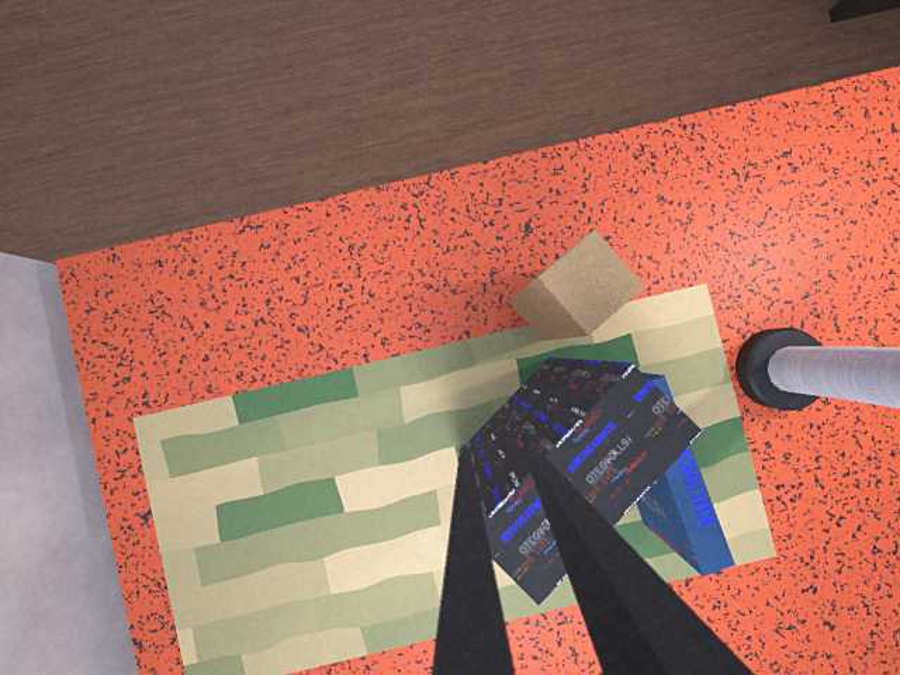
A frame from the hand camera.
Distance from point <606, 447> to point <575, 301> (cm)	11
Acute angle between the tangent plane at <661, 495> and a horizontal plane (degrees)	90
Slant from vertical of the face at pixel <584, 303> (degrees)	90
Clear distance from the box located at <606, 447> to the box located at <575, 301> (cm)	2
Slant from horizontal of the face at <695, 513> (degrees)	0
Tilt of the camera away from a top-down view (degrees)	2
